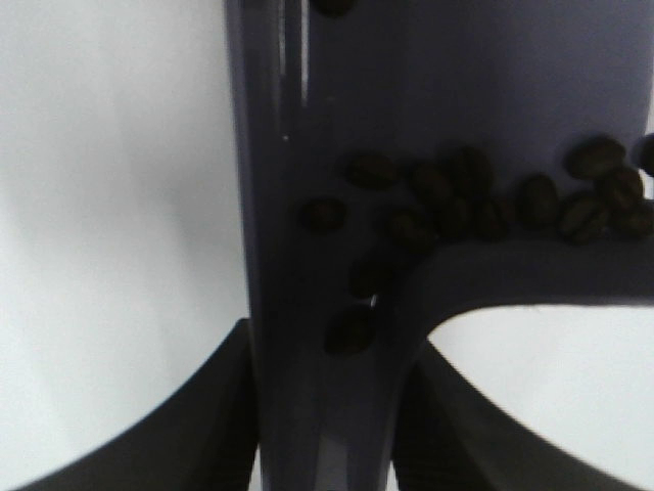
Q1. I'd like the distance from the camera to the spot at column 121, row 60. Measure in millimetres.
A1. 138 mm

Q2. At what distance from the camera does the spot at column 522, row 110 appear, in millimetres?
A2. 123 mm

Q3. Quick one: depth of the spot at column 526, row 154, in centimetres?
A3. 13 cm

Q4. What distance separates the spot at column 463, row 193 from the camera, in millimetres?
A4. 128 mm

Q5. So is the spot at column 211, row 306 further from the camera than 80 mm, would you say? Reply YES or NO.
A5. YES

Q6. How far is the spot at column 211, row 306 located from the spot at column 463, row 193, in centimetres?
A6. 10 cm

